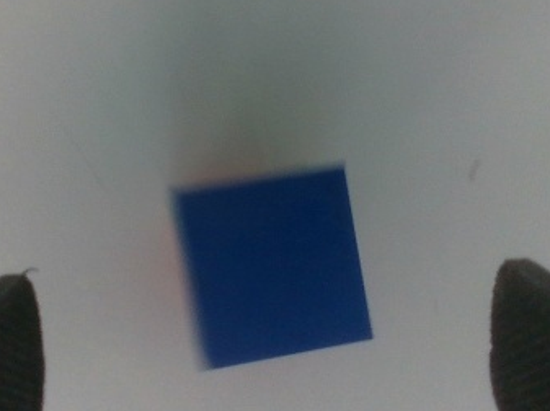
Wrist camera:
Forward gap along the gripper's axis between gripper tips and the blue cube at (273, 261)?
3.6 in
